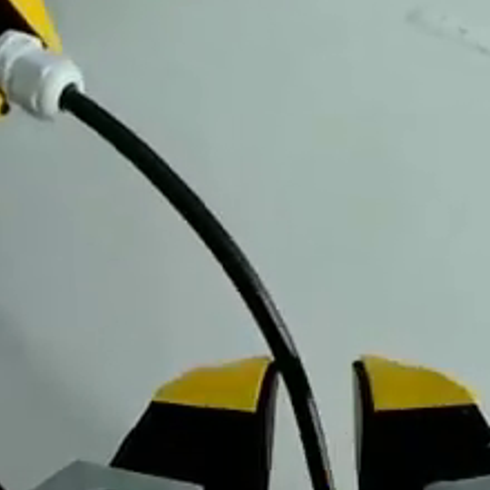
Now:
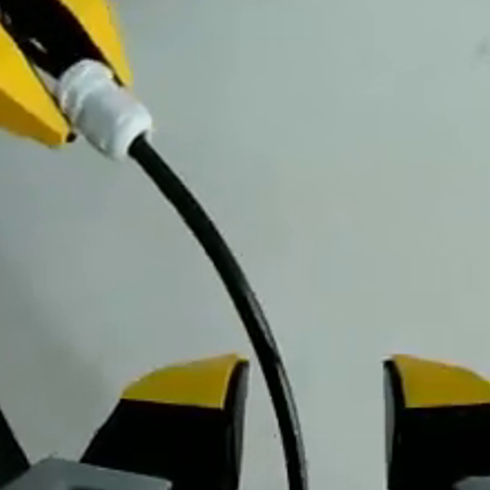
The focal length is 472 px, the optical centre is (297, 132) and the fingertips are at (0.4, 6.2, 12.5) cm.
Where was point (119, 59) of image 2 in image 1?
[47, 28]
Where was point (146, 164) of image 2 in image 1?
[83, 114]
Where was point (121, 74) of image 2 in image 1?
[49, 41]
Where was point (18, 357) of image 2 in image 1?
out of view
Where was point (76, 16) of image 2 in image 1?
out of view
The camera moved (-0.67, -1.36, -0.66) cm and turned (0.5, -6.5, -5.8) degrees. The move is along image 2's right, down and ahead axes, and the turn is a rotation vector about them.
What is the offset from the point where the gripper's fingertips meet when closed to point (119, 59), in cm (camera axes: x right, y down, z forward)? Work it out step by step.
Match in image 1: (47, 28)
Lens distortion: too large to triangulate
Depth by eye ≈ 14.6 cm
Right of the camera ≈ -5.9 cm
Down from the camera ≈ -2.4 cm
Offset = (right, down, depth) - fingertips = (-5.9, -2.4, 14.6) - (0.4, 6.2, 12.5) = (-6.3, -8.6, 2.1) cm
Is that point where the fingertips would close? no
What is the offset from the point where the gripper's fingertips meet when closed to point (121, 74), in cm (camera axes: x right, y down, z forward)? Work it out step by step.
Match in image 1: (49, 41)
Lens distortion: too large to triangulate
Depth by eye ≈ 14.3 cm
Right of the camera ≈ -5.6 cm
Down from the camera ≈ -1.9 cm
Offset = (right, down, depth) - fingertips = (-5.6, -1.9, 14.3) - (0.4, 6.2, 12.5) = (-6.0, -8.1, 1.8) cm
Is that point where the fingertips would close? no
